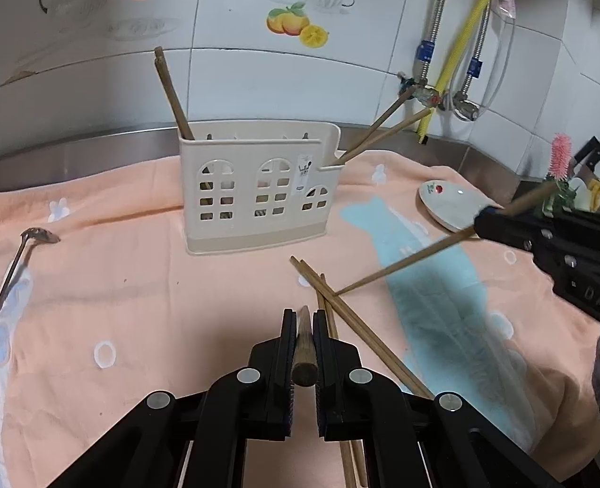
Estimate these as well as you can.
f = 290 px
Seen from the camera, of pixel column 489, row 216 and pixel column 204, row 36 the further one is pixel column 204, row 36.
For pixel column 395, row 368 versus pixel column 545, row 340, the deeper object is pixel column 545, row 340.
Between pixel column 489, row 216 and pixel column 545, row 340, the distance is 33.1 cm.
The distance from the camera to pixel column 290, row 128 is 34.0 cm.
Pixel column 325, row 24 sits 34.4 cm from the camera.
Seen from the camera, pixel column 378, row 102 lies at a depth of 47.1 cm.
